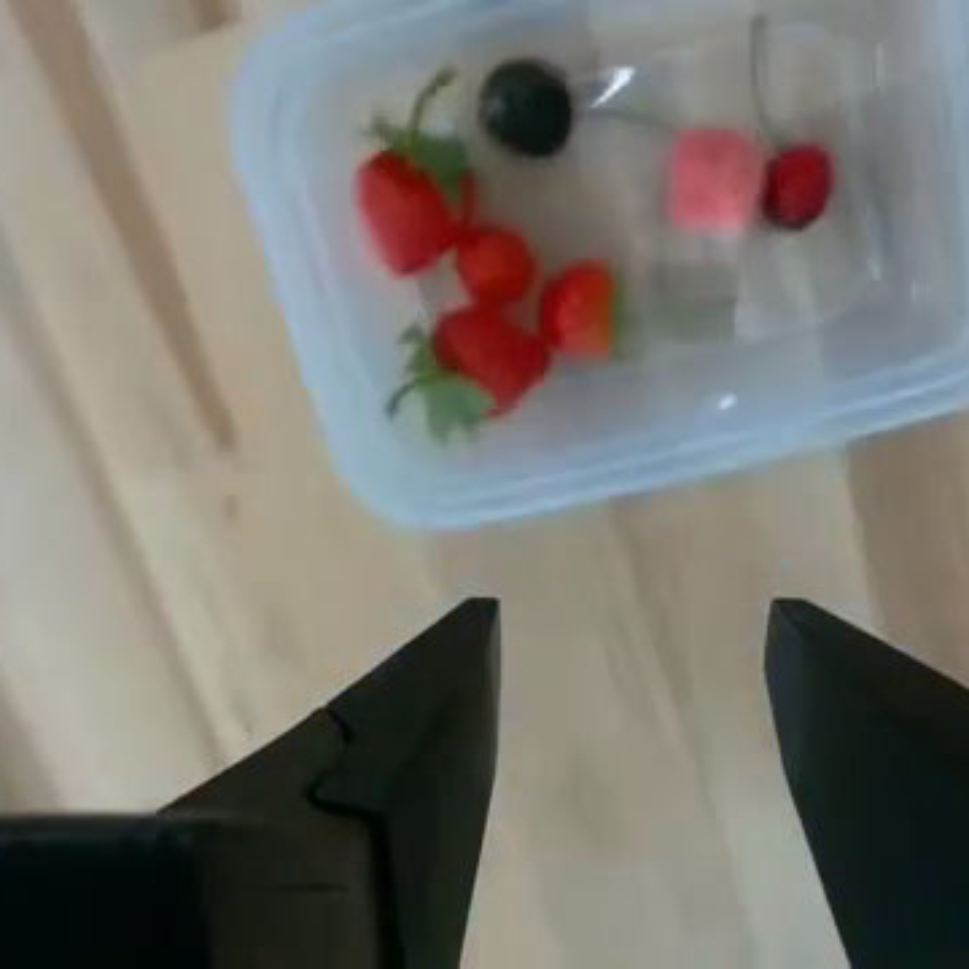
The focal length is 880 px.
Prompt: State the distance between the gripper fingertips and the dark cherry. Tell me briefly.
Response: 17.4 cm away.

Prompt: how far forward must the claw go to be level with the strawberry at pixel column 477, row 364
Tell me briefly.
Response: Looks like 15.2 cm.

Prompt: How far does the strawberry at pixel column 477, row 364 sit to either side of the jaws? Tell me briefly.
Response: I'd say 3.8 cm to the left.

